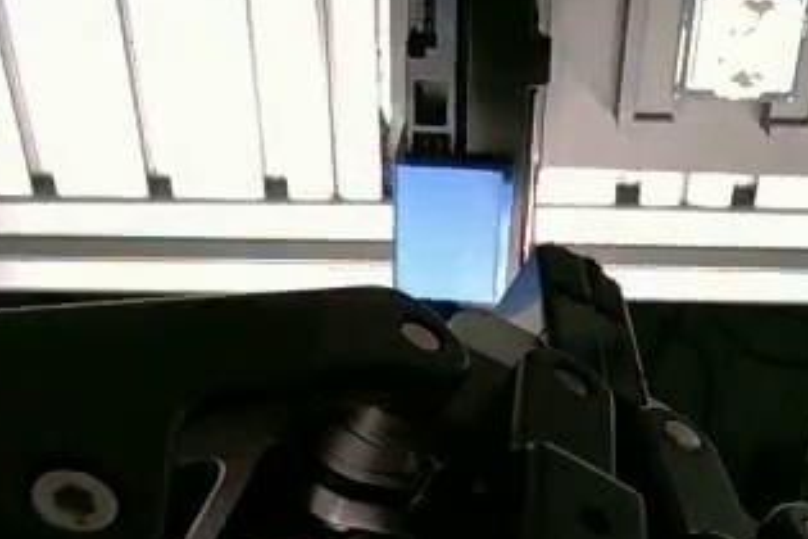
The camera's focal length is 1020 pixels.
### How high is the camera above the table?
325 mm

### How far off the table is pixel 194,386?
249 mm

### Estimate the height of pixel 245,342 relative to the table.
239 mm

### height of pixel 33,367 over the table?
256 mm

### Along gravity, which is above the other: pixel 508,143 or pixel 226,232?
pixel 508,143

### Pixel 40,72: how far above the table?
0 mm

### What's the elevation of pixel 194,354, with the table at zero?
245 mm

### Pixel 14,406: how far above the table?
261 mm

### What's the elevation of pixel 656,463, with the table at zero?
229 mm

